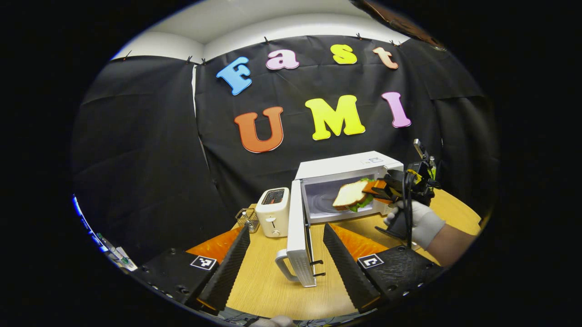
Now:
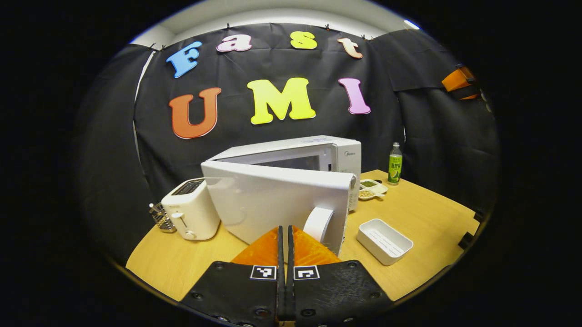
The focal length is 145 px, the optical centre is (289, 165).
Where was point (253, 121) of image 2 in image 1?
[314, 137]
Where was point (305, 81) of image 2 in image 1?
[354, 98]
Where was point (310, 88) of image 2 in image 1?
[359, 105]
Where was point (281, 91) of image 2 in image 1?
[334, 109]
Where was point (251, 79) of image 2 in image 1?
[307, 98]
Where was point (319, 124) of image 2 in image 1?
[369, 138]
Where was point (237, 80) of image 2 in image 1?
[295, 98]
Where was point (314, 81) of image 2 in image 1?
[361, 97]
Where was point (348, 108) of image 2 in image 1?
[392, 122]
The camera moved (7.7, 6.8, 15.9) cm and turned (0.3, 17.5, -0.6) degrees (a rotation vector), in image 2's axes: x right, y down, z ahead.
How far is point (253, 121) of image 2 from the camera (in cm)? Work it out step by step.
Same point in image 1: (314, 137)
Lens distortion: too large to triangulate
Depth by eye ~ 69.1 cm
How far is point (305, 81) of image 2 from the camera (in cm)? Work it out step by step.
Same point in image 1: (354, 98)
Lens distortion: too large to triangulate
Depth by eye ~ 70.4 cm
